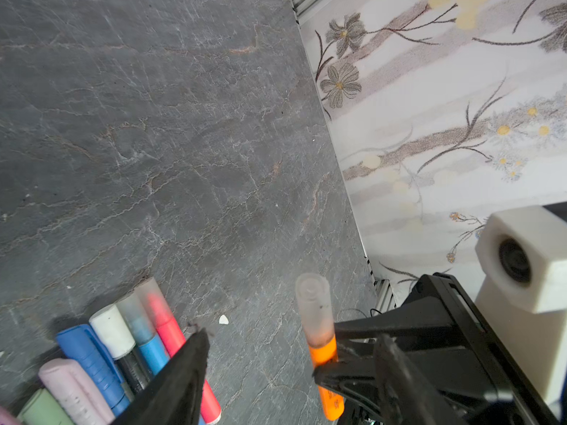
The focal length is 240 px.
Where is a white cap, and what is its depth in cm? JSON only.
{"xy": [107, 322], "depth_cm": 16.5}
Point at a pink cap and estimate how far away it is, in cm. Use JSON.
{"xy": [69, 383], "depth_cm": 14.6}
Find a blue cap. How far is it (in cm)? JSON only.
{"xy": [83, 348], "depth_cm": 15.5}
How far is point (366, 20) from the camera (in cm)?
56.6
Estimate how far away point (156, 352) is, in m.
0.186
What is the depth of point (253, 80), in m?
0.376
